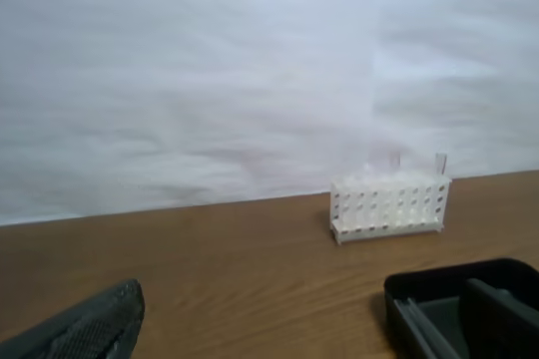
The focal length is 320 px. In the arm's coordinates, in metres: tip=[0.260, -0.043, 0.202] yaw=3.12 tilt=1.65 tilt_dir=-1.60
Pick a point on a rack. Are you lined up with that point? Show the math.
Rack: at (389, 207)
Going straight down, the gripper lands: below the picture
Error right in the picture ≈ 0.125 m
Error up in the picture ≈ 0.369 m
Picture right, in the arm's axes = (cos(yaw), sin(yaw)) = (cos(3.12), sin(3.12)) = (-1.000, 0.022)
Picture up, in the arm's axes = (-sin(yaw), cos(yaw)) = (-0.022, -1.000)
Move = error right · picture right + error up · picture up = 0.125 · (-1.000, 0.022) + 0.369 · (-0.022, -1.000) = (-0.133, -0.366) m
New position = tip + move = (0.260, -0.043) + (-0.133, -0.366) = (0.127, -0.409) m
Distance to move = √((-0.133)² + (-0.366)²) = 0.389 m
Lined up (within 0.02 m)? 0.389 ≥ 0.02, so no
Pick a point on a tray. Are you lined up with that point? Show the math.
Tray: at (455, 274)
Going straight down, the gripper lands: below the picture
Error right in the picture ≈ 0.172 m
Error up in the picture ≈ 0.234 m
Picture right, in the arm's axes = (cos(yaw), sin(yaw)) = (cos(3.12), sin(3.12)) = (-1.000, 0.022)
Picture up, in the arm's axes = (-sin(yaw), cos(yaw)) = (-0.022, -1.000)
Move = error right · picture right + error up · picture up = 0.172 · (-1.000, 0.022) + 0.234 · (-0.022, -1.000) = (-0.177, -0.230) m
New position = tip + move = (0.260, -0.043) + (-0.177, -0.230) = (0.083, -0.273) m
Distance to move = √((-0.177)² + (-0.230)²) = 0.290 m
Lined up (within 0.02 m)? 0.290 ≥ 0.02, so no
